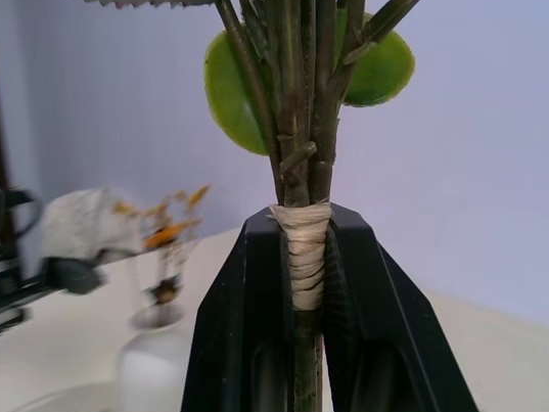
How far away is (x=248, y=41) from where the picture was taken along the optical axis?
0.263ft

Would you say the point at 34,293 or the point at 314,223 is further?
the point at 34,293

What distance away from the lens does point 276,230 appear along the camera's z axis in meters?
0.079

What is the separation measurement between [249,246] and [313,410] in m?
0.046

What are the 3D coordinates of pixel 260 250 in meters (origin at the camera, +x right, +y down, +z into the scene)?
(-0.003, 0.008, 0.073)

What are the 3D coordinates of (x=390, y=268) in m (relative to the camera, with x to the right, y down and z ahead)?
(0.020, 0.011, 0.070)

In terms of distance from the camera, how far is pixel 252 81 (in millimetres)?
80

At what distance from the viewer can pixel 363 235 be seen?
7.5cm

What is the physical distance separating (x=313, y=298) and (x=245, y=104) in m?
0.043

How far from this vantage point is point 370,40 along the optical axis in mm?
76

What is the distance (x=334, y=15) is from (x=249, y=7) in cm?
1.7

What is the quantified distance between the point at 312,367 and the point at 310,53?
64 millimetres

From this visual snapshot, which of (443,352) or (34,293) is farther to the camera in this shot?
(34,293)

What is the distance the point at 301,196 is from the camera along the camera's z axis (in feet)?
0.266

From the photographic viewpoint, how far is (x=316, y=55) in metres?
0.075

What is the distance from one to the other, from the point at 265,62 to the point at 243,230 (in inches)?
1.33

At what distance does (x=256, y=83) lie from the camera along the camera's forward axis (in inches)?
3.11

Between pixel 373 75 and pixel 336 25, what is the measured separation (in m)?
0.018

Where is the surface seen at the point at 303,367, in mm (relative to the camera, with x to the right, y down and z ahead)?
(6, 34, 85)

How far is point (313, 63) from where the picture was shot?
0.076 metres
